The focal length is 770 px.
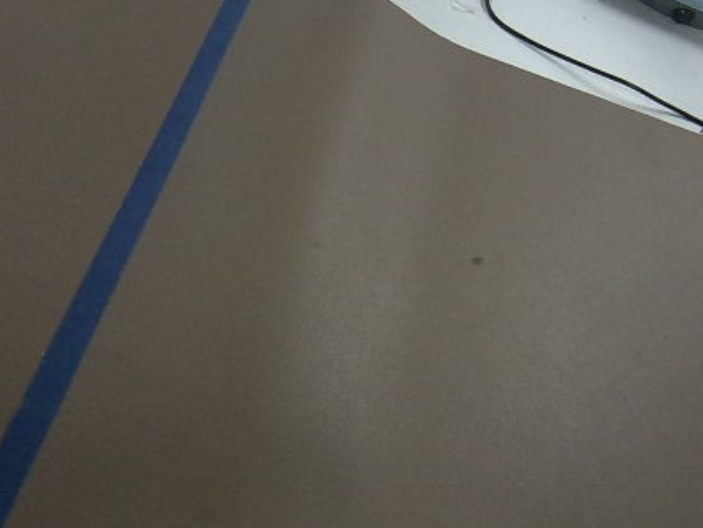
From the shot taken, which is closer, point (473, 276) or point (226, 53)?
point (473, 276)

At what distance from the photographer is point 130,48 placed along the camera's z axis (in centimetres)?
30.2

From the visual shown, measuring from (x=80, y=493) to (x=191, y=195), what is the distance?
104 millimetres

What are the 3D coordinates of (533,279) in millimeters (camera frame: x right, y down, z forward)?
(70, 6, 292)

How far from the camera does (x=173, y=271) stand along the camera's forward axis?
25.7 centimetres

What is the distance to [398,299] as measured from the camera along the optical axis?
0.272m

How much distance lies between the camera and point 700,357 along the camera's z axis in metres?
0.292

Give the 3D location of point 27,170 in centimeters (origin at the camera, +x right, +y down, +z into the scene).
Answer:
(-10.6, -3.1, 26.4)

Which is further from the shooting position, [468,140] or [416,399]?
[468,140]

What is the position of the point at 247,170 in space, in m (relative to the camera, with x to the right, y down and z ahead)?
(-0.038, -0.034, 0.285)

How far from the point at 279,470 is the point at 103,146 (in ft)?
0.420

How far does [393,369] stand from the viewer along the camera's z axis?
0.846 feet

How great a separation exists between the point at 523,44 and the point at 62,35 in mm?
338

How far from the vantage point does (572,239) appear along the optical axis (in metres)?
0.307

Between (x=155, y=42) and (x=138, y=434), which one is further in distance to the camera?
(x=155, y=42)

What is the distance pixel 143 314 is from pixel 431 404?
9.6 cm

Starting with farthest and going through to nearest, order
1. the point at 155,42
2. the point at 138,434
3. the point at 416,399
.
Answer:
the point at 155,42 → the point at 416,399 → the point at 138,434

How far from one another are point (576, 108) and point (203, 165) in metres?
0.176

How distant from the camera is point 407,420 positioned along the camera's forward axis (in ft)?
0.818

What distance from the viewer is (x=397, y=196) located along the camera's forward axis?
0.296m

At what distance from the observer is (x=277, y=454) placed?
0.769 ft

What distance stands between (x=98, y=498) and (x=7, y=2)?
19.1 cm

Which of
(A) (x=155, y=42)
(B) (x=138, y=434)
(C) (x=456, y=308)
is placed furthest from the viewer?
(A) (x=155, y=42)
